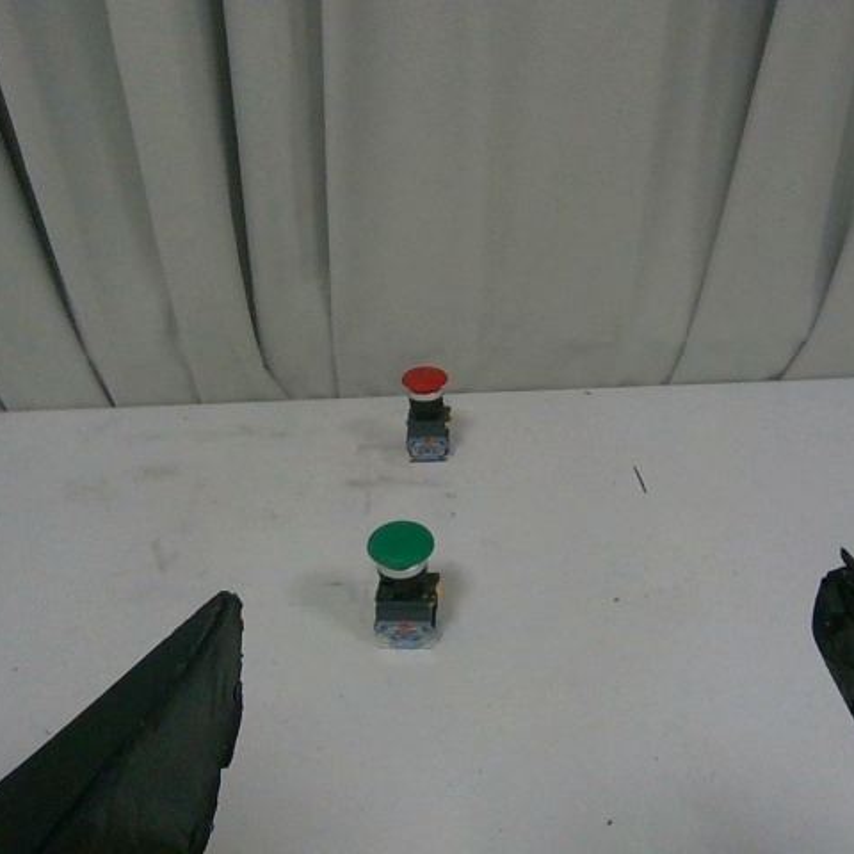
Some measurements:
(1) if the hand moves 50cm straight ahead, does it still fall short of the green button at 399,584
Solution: no
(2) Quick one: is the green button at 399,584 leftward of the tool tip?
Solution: yes
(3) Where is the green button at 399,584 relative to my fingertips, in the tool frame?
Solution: left: 3.5cm / down: 20.2cm / forward: 22.7cm
